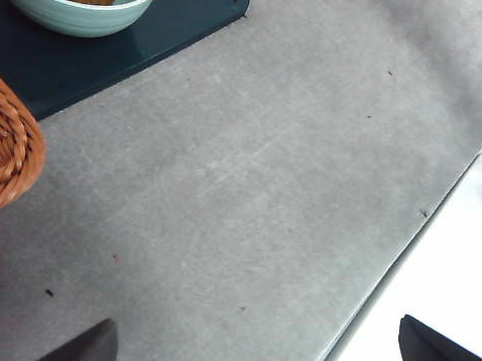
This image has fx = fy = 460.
Say how far the tool tip is from the bowl at <80, 20>. Tell me briefly. approx 27.0 cm
